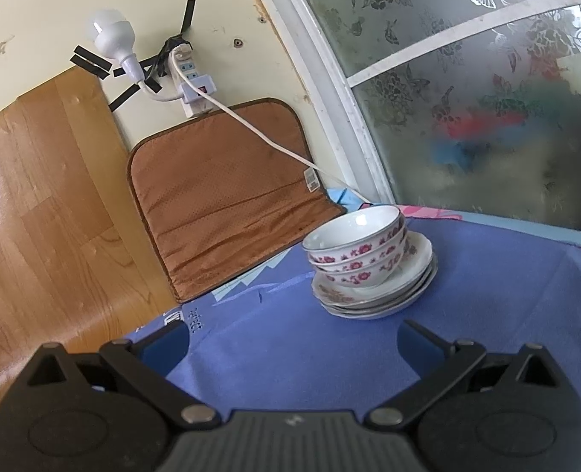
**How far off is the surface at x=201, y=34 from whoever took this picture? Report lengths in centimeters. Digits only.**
60.2

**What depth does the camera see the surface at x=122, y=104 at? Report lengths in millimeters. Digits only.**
553

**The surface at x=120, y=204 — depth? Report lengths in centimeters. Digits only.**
57.2

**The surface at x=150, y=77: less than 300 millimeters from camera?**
no

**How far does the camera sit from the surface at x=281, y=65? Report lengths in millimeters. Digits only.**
683

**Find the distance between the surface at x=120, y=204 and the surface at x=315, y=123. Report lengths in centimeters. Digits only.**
47.9

